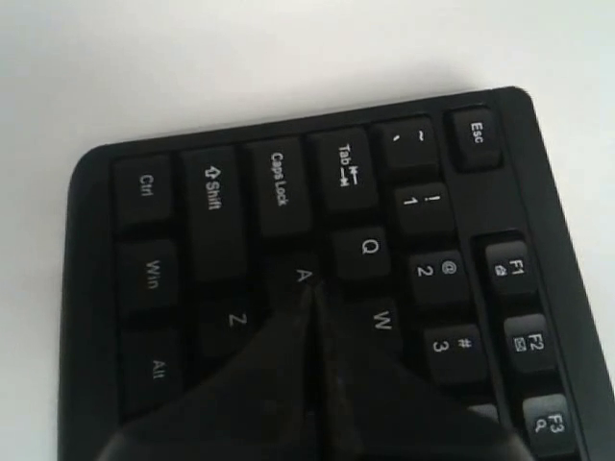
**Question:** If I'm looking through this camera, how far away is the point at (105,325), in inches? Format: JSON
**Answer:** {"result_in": 4.9}

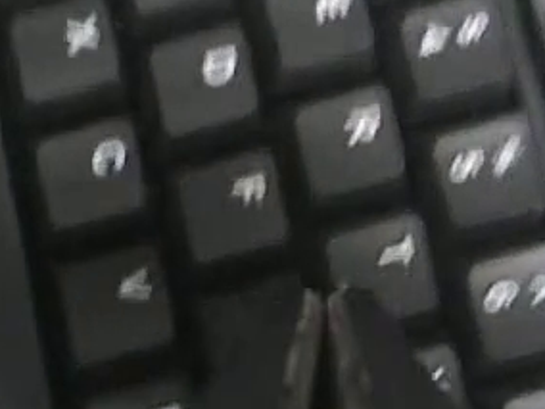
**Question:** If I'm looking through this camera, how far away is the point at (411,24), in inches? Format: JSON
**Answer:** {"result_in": 5.4}

